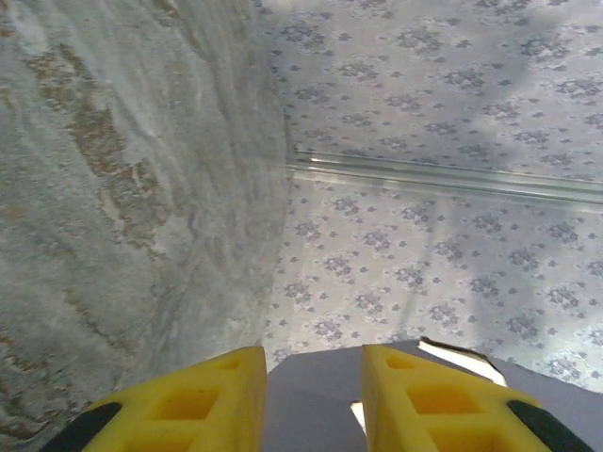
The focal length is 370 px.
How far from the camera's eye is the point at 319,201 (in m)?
0.71

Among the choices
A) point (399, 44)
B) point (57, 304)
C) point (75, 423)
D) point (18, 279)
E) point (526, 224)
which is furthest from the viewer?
point (526, 224)

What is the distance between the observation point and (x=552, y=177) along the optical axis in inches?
25.46

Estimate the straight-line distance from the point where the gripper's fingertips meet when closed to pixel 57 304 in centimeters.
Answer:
12.7

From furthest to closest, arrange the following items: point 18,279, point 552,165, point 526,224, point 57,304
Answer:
1. point 526,224
2. point 552,165
3. point 57,304
4. point 18,279

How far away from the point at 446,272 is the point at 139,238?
1.845 feet

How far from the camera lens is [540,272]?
0.63 metres

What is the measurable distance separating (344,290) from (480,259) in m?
0.25

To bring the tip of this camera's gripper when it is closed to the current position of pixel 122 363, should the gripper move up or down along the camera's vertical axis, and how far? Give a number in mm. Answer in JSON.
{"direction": "down", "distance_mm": 44}

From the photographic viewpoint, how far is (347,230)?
2.268ft

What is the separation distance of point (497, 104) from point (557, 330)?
0.39 metres

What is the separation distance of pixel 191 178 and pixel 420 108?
1.226ft

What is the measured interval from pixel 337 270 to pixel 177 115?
48.3 cm

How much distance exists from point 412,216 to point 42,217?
618 mm

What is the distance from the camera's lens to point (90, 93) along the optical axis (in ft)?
0.53

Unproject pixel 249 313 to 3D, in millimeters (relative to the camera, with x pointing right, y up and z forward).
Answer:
(-72, -110, 471)

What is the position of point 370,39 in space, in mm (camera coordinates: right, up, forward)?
(72, 209, 410)

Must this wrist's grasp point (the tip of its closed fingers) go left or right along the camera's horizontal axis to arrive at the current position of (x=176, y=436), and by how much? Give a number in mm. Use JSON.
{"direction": "left", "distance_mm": 22}

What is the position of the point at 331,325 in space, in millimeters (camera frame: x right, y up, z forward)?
(44, -173, 649)

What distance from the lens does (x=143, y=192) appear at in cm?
21.1

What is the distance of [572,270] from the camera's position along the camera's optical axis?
2.062ft

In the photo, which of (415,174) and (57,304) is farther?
(415,174)

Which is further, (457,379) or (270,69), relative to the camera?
(270,69)

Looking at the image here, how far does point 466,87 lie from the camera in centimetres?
46.1

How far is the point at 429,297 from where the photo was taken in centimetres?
64.5

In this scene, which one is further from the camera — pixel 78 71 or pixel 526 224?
pixel 526 224

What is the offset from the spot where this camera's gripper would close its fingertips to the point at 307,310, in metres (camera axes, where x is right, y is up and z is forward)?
(0.001, -0.114, 0.567)
